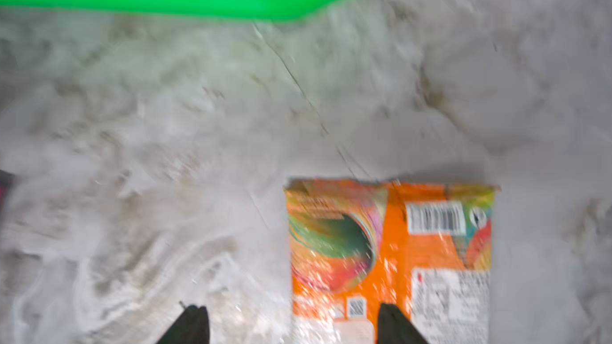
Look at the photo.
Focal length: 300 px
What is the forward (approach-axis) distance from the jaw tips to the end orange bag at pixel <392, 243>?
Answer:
Around 0.081 m
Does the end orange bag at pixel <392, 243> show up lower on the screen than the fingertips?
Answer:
No
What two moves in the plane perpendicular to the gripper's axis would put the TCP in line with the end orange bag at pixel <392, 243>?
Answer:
Right 0.061 m, down 0.044 m
